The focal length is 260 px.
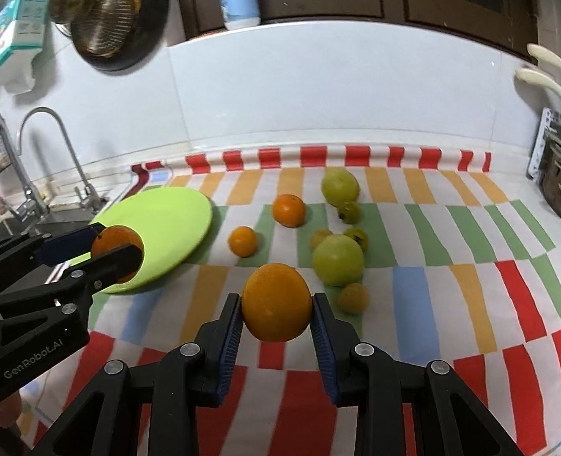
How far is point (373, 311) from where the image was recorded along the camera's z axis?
0.714 feet

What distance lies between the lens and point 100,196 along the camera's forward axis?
0.48 metres

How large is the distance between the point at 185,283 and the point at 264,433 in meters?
0.18

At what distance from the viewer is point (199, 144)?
18.01 inches

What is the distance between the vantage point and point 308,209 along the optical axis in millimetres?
347

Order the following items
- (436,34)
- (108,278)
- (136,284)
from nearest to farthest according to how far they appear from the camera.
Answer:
(108,278), (136,284), (436,34)

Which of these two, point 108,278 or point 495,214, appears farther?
point 495,214

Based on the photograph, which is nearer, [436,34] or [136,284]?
[136,284]

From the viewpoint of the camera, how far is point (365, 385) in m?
0.07

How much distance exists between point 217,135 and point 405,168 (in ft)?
1.12

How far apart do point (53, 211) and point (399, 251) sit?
786 millimetres

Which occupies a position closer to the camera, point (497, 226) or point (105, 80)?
point (497, 226)

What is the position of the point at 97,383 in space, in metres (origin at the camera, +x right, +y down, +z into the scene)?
(-0.055, 0.047, 0.053)

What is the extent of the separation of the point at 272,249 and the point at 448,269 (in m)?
0.20

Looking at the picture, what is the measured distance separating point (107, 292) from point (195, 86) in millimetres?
350

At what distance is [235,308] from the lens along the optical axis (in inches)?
4.32

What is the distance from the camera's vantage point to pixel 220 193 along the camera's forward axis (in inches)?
15.93

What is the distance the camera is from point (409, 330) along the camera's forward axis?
196 mm

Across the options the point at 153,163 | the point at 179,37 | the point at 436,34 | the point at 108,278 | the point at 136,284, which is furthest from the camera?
the point at 153,163

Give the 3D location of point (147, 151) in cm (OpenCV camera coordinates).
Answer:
(-27.3, -15.8, 47.3)

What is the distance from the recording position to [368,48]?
317 millimetres

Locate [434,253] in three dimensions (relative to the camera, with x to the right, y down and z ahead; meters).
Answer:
(0.176, 0.028, 0.260)

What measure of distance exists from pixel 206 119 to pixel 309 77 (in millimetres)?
194
